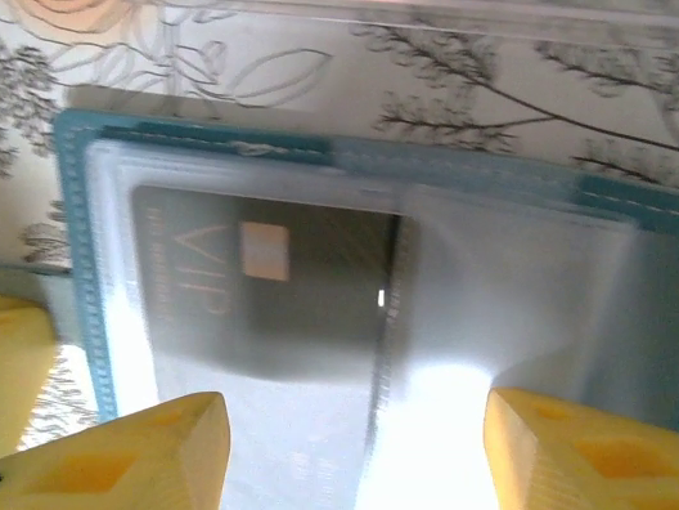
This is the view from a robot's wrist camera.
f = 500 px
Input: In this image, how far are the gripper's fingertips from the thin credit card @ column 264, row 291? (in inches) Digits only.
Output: 1.1
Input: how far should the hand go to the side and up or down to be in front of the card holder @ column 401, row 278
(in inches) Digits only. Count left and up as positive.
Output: -0.3, +0.9
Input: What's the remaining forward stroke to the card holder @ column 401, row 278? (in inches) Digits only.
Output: 0.3
